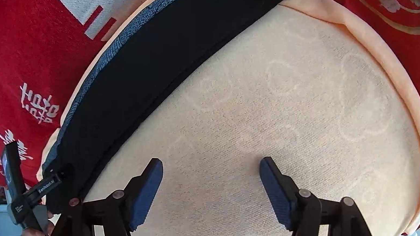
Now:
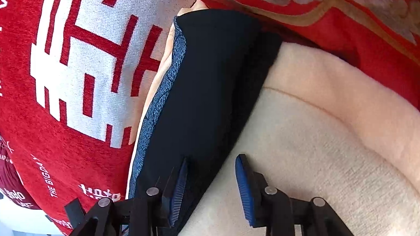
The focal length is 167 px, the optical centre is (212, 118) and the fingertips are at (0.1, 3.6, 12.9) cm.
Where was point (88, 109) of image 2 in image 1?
out of view
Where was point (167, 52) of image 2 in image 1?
out of view
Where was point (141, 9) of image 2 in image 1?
out of view
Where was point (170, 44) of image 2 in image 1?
out of view
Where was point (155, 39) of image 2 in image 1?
out of view
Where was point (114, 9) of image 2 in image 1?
out of view
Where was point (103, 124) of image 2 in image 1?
[95, 4]
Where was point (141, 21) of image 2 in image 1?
out of view
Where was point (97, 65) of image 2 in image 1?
out of view
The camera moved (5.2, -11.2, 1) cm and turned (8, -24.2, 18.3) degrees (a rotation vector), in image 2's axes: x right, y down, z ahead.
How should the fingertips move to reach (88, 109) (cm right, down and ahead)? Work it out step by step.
In image 1: out of view, so can't triangulate
Depth: about 23.0 cm
Right of the camera: about -21.4 cm
Down from the camera: about -1.7 cm
From the fingertips = (right, down, depth) - fingertips = (-21.4, -1.7, 23.0) - (0.1, 3.6, 12.9) = (-21.5, -5.3, 10.1) cm
Is that point where the fingertips would close? no
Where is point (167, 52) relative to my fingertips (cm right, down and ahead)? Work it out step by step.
In image 1: out of view, so can't triangulate
Depth: about 22.9 cm
Right of the camera: about -6.6 cm
Down from the camera: about -10.0 cm
From the fingertips = (right, down, depth) - fingertips = (-6.6, -10.0, 22.9) - (0.1, 3.6, 12.9) = (-6.7, -13.6, 10.0) cm
Is that point where the fingertips would close? no
